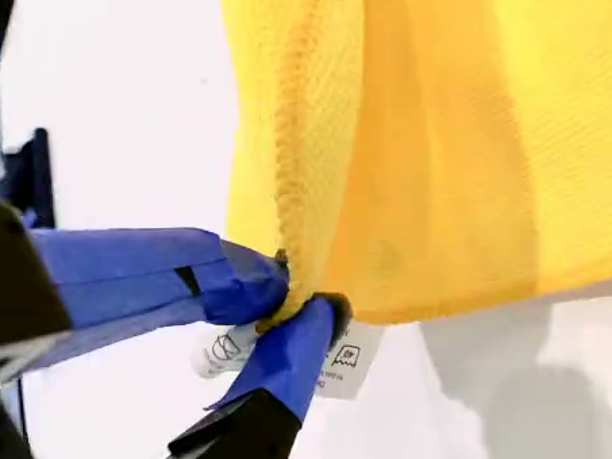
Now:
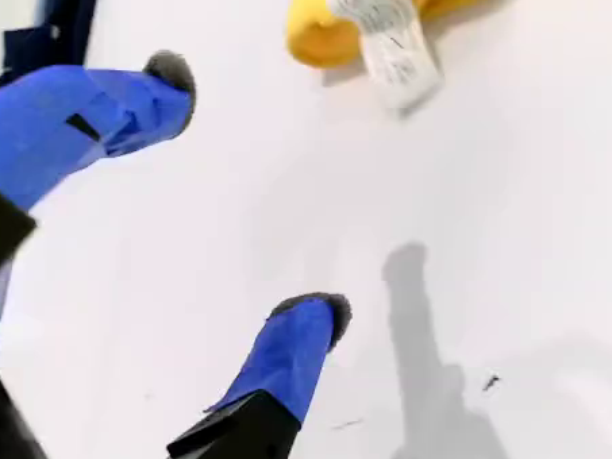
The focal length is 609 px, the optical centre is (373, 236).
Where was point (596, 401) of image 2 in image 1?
out of view
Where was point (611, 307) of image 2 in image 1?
out of view
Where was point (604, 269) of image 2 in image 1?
out of view
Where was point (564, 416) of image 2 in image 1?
out of view
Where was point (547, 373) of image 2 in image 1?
out of view
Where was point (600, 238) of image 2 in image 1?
out of view
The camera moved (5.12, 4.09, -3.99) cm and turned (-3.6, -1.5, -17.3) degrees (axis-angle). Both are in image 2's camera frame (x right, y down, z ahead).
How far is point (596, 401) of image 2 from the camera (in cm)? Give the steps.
In image 1: out of view, so can't triangulate
Estimated depth: about 15.5 cm
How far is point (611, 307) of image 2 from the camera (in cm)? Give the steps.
In image 1: out of view, so can't triangulate
Estimated depth: about 15.4 cm
